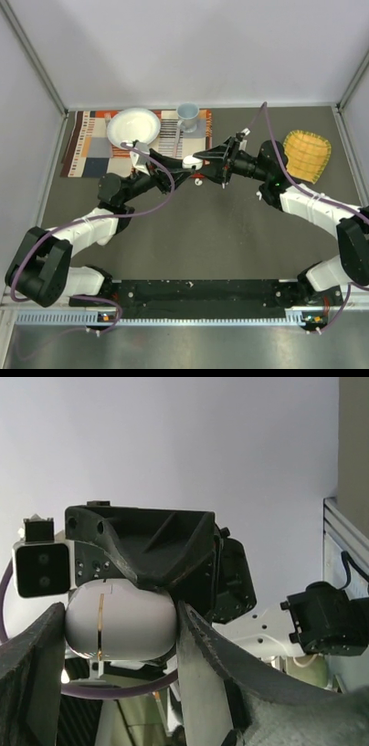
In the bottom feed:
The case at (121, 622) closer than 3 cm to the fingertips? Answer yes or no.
Yes.
